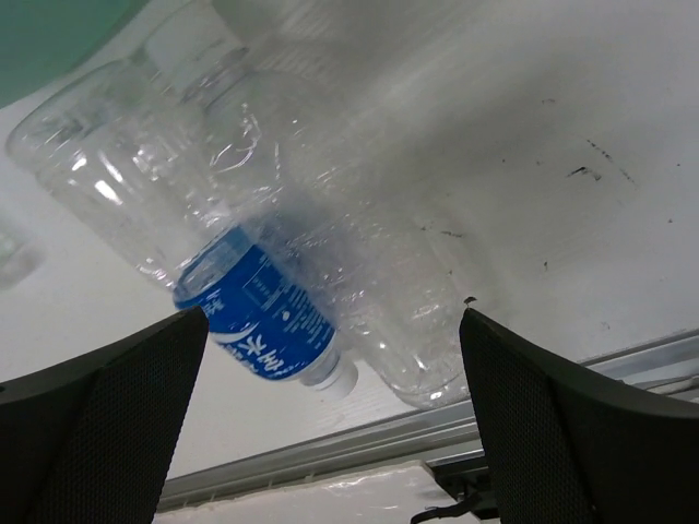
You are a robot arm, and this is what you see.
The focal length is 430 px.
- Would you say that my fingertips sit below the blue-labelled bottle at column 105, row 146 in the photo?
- Yes.
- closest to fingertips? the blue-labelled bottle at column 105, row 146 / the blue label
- In the comparison of the blue-labelled bottle at column 105, row 146 and the blue label, the gripper's nearest is the blue label.
